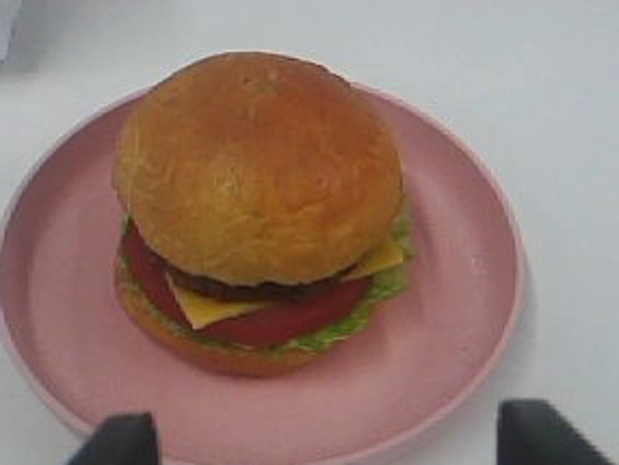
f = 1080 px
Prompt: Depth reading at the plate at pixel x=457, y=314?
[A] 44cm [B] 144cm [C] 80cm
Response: [A]

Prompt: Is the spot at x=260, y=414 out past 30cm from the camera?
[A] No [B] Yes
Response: [B]

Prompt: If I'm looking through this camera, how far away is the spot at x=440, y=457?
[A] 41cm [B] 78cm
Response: [A]

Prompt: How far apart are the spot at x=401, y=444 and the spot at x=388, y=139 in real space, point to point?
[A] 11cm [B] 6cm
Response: [A]

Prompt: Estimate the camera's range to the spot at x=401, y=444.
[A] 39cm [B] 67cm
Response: [A]

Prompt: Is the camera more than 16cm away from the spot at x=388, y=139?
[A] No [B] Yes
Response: [B]

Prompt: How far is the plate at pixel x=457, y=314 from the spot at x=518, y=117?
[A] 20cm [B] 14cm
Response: [B]

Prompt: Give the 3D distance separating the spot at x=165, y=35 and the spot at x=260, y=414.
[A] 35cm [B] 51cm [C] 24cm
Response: [C]

